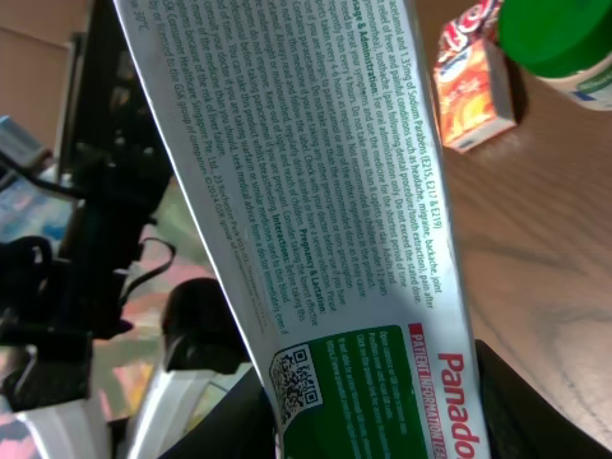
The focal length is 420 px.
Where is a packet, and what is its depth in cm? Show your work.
Location: (286, 82)
Endpoints: (206, 245), (445, 203)
Size in pixels = sqrt((445 - 206)^2 + (245 - 203)^2) = 243 px
Real size: about 4.3 cm
Depth = focal length * real size / size in pixels = 420 * 4.3 / 243 = 7.4 cm
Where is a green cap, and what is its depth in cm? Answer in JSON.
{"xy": [560, 33], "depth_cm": 19.7}
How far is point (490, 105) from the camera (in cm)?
29.7
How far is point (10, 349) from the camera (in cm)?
31.5
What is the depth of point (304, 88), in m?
0.07
